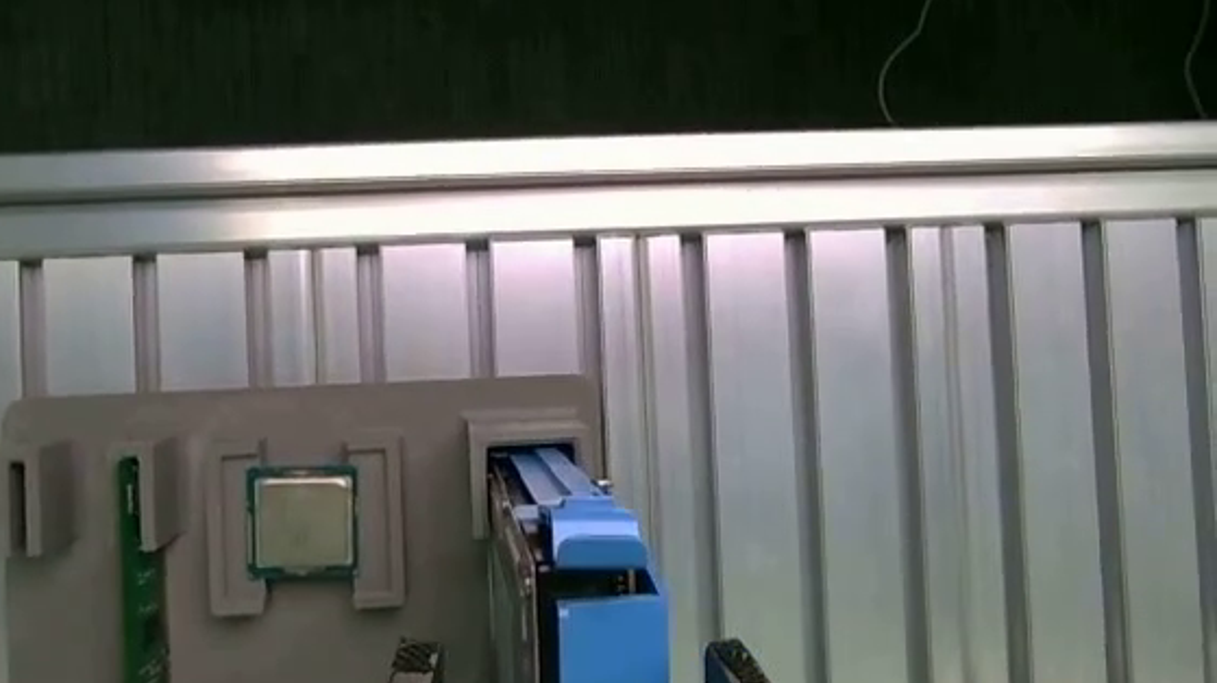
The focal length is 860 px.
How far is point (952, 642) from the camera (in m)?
0.322
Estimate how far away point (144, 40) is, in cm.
109.2
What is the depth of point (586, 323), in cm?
31.9
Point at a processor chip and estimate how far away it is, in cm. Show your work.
Location: (299, 507)
Edge pixels: (302, 468), (302, 577)
Size in the image = 577 - 468 = 109 px
Actual size ≈ 3.6 cm
Depth = focal length * actual size / size in the image = 860 * 3.6 / 109 = 28.4 cm
